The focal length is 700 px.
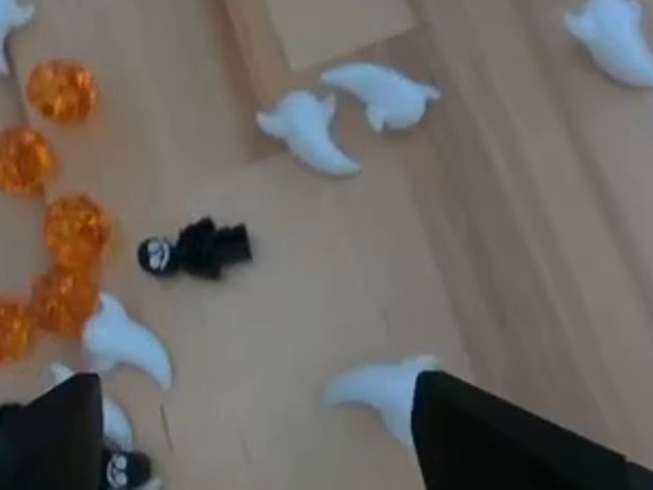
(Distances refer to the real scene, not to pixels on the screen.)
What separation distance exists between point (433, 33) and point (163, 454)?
0.519ft

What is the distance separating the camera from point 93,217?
0.715 ft

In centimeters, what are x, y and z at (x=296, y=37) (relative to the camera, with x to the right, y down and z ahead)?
(-1.1, -6.9, 24.0)

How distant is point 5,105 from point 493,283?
0.580 ft

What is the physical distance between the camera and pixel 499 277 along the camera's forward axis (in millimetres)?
216

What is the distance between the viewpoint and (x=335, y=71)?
0.759ft

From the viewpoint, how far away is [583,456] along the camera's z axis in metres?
0.08

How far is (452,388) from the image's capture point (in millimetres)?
104

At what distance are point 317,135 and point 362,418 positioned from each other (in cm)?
8.6

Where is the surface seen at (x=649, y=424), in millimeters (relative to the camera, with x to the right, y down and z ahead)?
(85, 49, 203)

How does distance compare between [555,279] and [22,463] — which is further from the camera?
[555,279]

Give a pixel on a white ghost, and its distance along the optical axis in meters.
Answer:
(384, 394), 0.206 meters

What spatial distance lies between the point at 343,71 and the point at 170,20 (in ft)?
0.22

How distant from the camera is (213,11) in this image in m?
0.24

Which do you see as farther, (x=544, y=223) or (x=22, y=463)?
(x=544, y=223)

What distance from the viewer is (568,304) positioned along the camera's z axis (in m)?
0.21

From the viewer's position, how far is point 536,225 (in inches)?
8.63
